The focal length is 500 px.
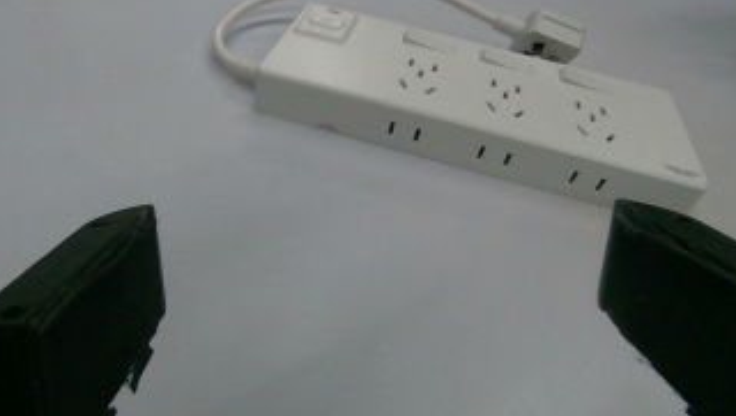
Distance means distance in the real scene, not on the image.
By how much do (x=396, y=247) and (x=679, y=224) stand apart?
0.13 m

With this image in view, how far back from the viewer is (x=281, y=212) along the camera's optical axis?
0.677ft

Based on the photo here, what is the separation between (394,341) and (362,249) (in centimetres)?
4.1

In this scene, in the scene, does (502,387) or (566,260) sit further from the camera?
(566,260)

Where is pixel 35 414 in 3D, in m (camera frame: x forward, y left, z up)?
(0.058, 0.041, -0.025)

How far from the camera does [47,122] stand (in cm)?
22.0

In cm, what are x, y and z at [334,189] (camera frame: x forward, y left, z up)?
(22.1, 1.5, 0.8)

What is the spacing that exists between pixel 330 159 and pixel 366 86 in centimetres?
4.0

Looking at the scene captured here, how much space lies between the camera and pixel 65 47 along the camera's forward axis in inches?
10.36

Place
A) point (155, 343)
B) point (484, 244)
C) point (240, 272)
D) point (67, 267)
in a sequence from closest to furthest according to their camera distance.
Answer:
1. point (67, 267)
2. point (155, 343)
3. point (240, 272)
4. point (484, 244)

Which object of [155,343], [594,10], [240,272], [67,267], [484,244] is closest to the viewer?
[67,267]

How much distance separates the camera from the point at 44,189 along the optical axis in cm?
19.2

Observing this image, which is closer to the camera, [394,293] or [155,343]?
[155,343]

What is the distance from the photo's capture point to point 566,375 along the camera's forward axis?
0.585ft

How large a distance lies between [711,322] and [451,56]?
0.22 meters

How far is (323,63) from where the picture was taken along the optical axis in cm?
24.8

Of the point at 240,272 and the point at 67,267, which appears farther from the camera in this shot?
the point at 240,272

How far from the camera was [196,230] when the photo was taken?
19.1cm

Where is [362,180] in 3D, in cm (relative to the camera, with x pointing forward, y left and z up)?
(22.9, 0.3, 1.3)

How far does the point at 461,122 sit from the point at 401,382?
0.12 metres

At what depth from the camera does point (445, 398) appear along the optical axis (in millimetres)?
164

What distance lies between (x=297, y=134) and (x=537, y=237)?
120 millimetres

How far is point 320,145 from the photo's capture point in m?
0.24
